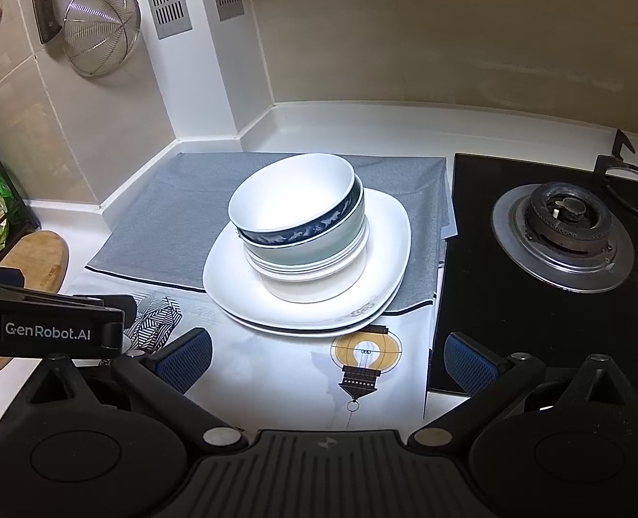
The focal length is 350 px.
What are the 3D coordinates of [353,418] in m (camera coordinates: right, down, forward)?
(0.029, 0.138, 0.286)

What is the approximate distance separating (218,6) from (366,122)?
38.4 centimetres

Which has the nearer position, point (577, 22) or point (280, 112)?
point (577, 22)

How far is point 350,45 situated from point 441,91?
202 mm

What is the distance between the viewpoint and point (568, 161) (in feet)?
1.760

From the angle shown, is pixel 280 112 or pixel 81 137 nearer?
pixel 81 137

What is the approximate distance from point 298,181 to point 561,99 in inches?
23.42

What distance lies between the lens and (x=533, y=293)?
0.342 metres

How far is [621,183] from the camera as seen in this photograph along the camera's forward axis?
432 millimetres

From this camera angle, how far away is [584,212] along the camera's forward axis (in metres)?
0.358

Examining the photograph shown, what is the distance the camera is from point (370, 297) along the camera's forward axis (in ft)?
1.134

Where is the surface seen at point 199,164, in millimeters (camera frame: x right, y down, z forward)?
(-235, -185, 658)

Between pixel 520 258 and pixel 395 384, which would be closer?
pixel 395 384

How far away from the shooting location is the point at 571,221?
1.221 feet

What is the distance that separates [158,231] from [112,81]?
29.8 cm

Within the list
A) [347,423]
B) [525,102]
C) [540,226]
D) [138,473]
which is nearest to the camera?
[138,473]

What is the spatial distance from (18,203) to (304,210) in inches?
28.51

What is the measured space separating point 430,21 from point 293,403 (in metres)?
0.652

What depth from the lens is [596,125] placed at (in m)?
0.538

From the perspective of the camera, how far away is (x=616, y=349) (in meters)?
0.266

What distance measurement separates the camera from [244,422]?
29.2 cm

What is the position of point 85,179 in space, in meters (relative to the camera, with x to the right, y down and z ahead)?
(-0.406, -0.135, 0.511)

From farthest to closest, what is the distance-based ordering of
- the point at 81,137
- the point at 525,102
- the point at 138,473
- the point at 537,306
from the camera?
the point at 525,102 > the point at 81,137 > the point at 537,306 > the point at 138,473
